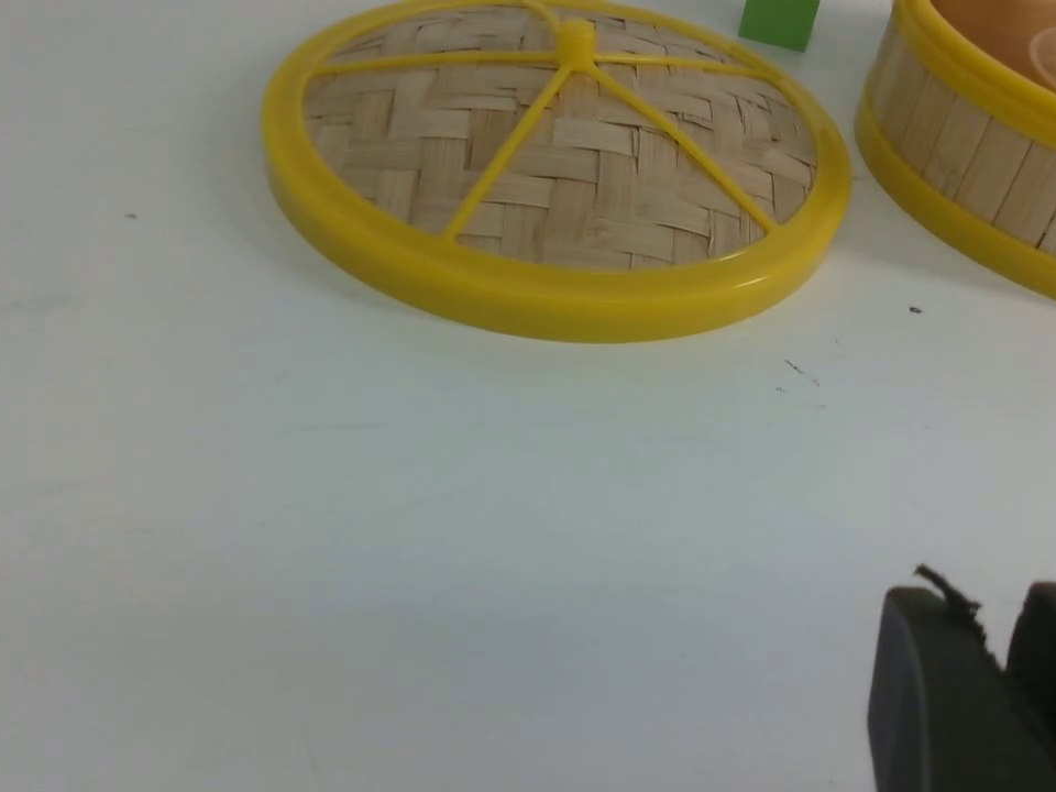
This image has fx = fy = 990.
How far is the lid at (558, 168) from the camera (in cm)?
36.3
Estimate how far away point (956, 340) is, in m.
0.343
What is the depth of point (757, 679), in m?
0.237
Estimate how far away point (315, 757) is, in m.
0.210
